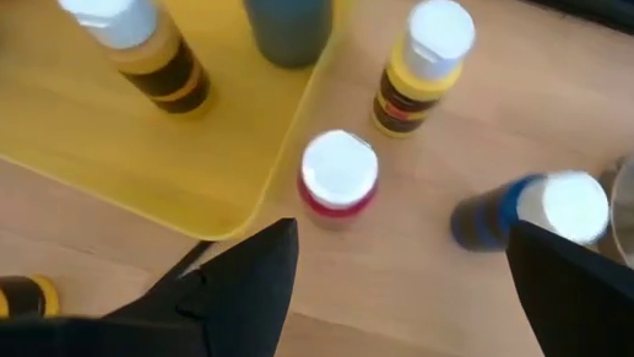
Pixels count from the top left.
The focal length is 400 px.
Would you need to slide right to line up with the translucent yellow tray at (125, 161)? Answer: No.
In the direction the gripper is pointing, how far off is the translucent yellow tray at (125, 161) in centimetres? Just the number. Answer: 11.9
